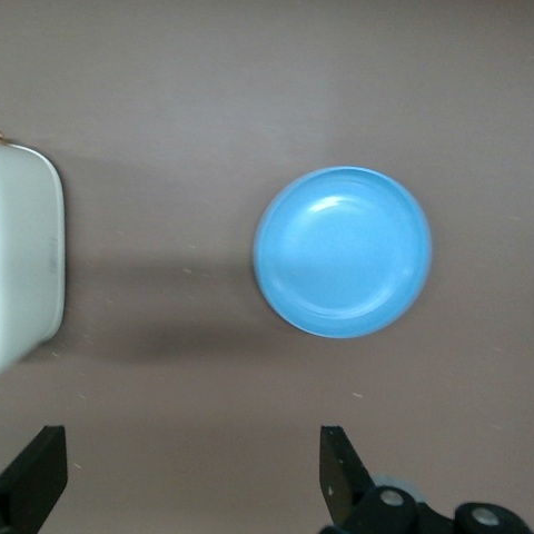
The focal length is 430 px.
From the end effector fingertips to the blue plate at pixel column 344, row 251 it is 389mm.
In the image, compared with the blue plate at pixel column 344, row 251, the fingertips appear lower.
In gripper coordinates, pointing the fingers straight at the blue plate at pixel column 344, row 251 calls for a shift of 155mm right and 55mm up.
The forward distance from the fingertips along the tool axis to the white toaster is 219mm.
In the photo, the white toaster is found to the left of the gripper.
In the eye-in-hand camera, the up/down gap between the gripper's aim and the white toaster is 57mm up.
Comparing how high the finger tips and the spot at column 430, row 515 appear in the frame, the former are higher.
